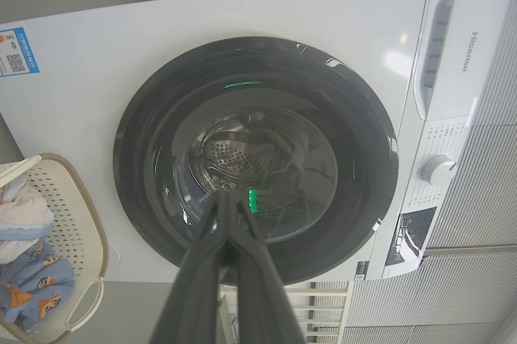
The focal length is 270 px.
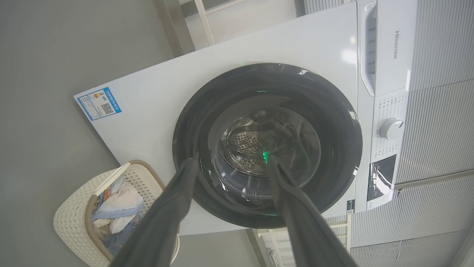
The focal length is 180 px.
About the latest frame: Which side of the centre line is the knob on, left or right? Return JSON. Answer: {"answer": "right"}
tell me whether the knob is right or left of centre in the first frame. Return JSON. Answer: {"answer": "right"}
